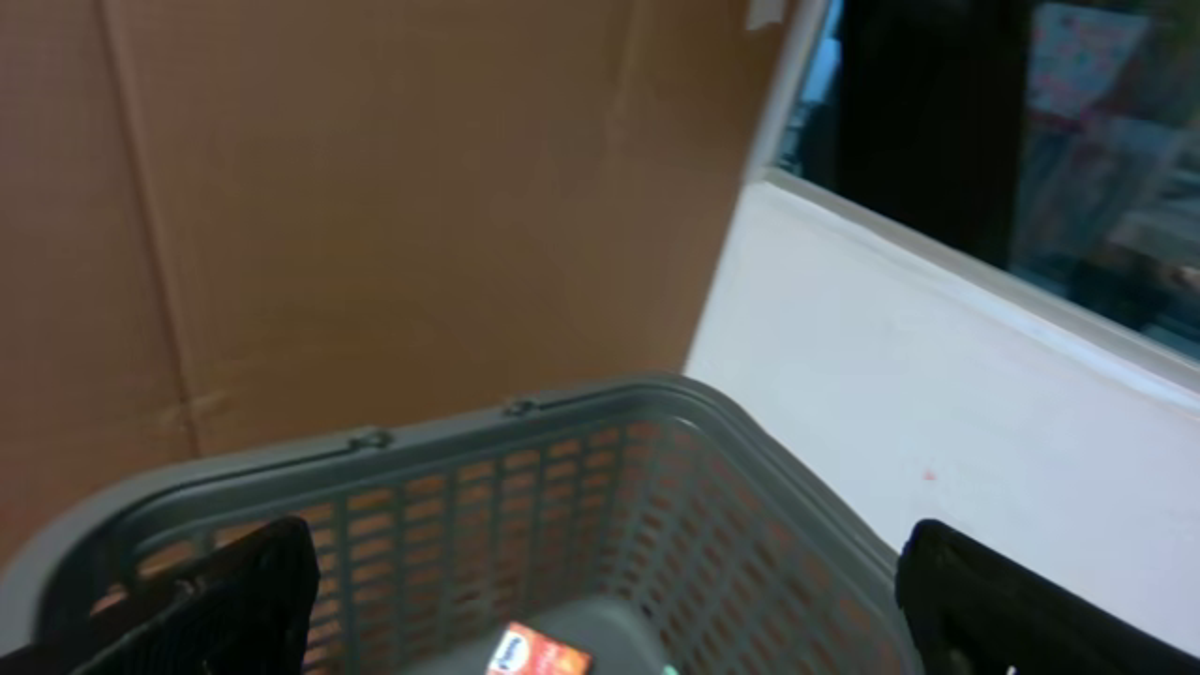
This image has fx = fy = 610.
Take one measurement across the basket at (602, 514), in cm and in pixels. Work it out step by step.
Physical size ≈ 45.1 cm
Edge pixels: (55, 524), (863, 524)
Size in the image = 863 − 55 = 808 px
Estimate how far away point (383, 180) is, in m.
0.48
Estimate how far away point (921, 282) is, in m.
0.62
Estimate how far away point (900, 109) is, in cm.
67.4
